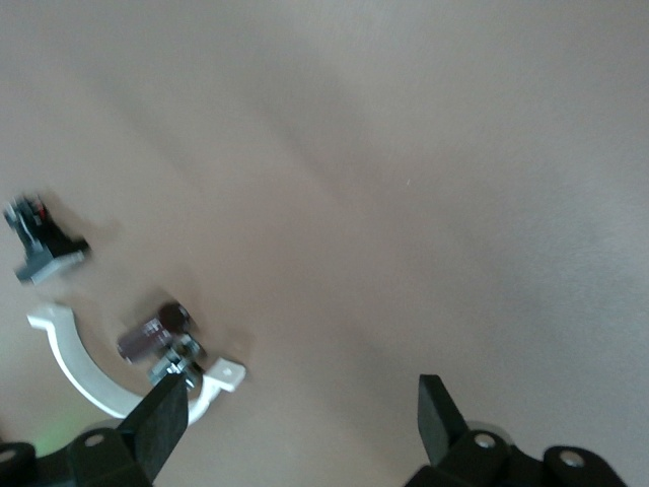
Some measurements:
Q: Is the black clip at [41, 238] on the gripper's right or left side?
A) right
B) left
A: B
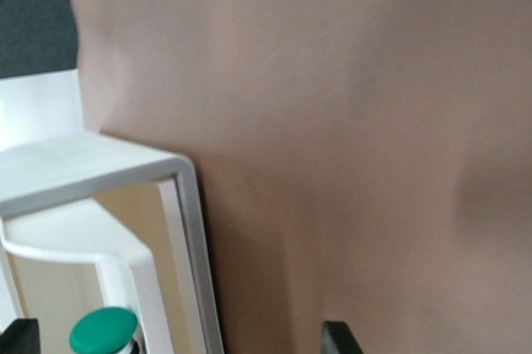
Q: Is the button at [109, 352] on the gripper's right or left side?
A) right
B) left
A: B
